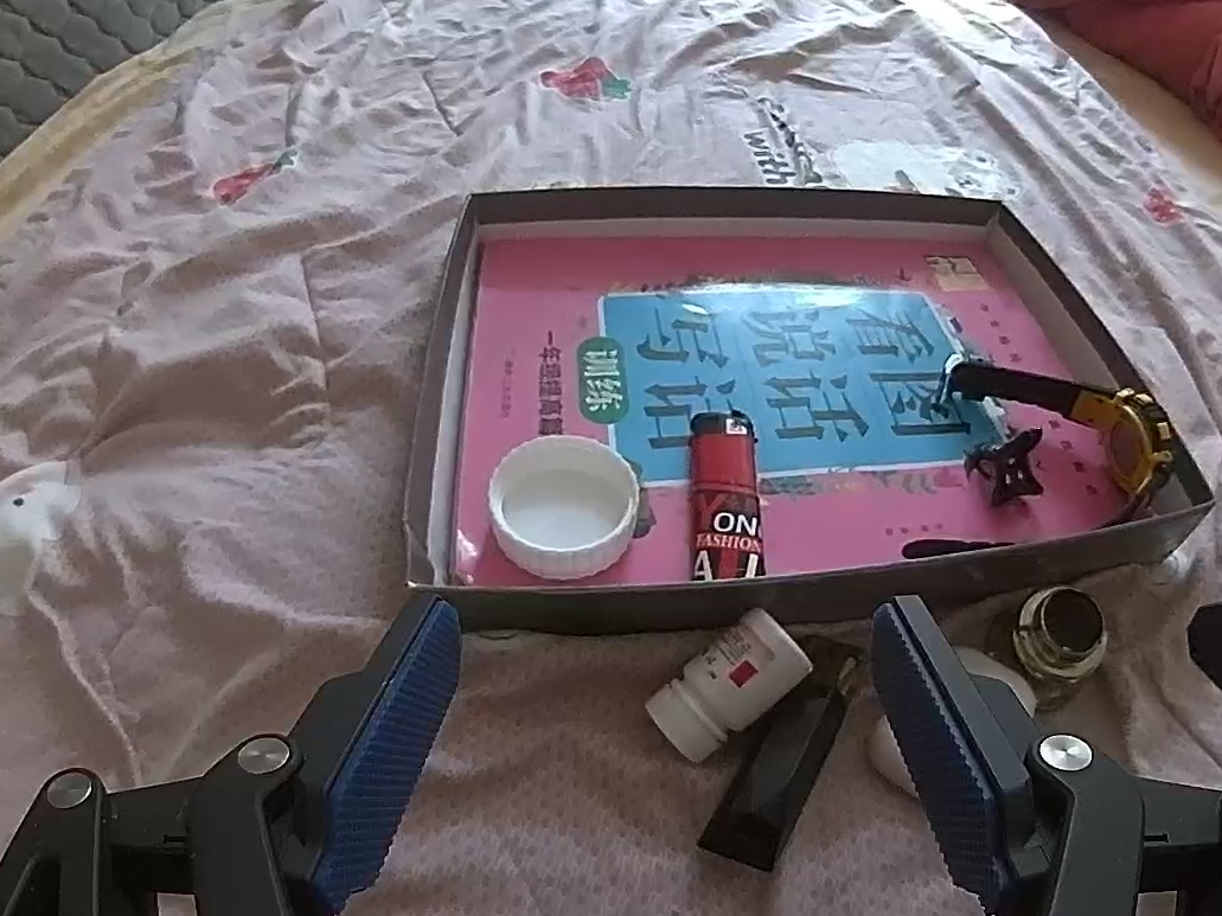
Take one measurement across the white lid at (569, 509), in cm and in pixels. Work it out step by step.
Actual size ≈ 5.1 cm
Opposite edges: (488, 497), (638, 519)
Size in pixels = √((638 - 488)² + (519 - 497)²) = 152 px
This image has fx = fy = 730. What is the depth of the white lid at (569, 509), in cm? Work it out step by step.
Distance from the camera = focal length · actual size / size in pixels = 730 · 5.1 / 152 = 24.5 cm
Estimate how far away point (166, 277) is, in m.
0.31
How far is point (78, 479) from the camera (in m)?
0.23
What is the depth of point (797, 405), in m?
0.30
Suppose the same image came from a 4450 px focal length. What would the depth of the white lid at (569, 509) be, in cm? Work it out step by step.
Distance from the camera = focal length · actual size / size in pixels = 4450 · 5.1 / 152 = 149.3 cm
